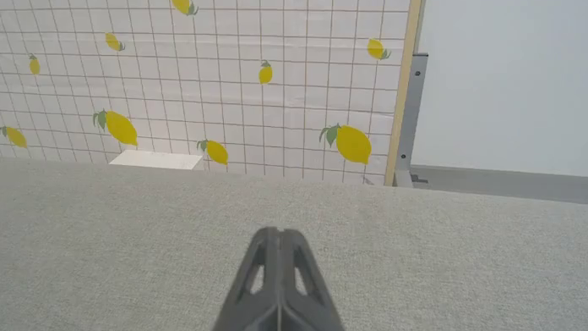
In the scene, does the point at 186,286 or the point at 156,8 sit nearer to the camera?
the point at 186,286

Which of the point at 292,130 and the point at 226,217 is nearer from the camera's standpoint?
the point at 226,217

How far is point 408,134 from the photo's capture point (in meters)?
1.081

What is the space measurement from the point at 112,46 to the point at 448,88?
82.3cm

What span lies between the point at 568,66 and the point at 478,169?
0.315 metres

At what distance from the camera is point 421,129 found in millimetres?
1147

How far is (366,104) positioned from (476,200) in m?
0.517

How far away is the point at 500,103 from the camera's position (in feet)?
3.573

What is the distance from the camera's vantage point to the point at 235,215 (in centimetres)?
41.3

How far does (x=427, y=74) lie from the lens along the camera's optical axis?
1084mm

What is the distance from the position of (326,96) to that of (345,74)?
6.3 cm

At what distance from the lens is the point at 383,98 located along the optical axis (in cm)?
94.2

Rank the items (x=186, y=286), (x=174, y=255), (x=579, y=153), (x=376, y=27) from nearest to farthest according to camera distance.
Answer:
(x=186, y=286)
(x=174, y=255)
(x=376, y=27)
(x=579, y=153)

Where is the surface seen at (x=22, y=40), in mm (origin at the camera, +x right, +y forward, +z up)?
(-670, 1005, 311)

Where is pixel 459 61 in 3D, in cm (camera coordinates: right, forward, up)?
(39.8, 106.1, 24.9)

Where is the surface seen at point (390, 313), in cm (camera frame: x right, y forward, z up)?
(6.9, 29.7, -10.6)

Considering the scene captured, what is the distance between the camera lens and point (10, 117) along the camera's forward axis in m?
1.116

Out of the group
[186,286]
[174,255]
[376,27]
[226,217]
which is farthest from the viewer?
[376,27]

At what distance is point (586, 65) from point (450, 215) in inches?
32.93

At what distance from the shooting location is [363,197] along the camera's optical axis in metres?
0.463

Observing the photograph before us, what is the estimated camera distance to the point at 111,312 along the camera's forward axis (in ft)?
0.947

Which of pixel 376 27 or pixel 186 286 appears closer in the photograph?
pixel 186 286

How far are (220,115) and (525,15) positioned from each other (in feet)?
2.391
